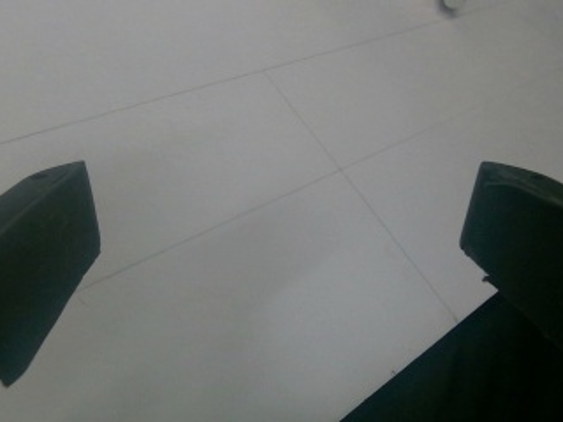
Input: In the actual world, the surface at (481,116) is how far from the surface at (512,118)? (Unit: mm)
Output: Approximately 31 mm.
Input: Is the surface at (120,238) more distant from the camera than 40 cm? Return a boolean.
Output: False
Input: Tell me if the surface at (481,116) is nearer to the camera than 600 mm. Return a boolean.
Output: True
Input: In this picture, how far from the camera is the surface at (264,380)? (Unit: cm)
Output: 16.8 cm.
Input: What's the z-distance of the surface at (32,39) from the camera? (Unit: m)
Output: Around 0.225 m.
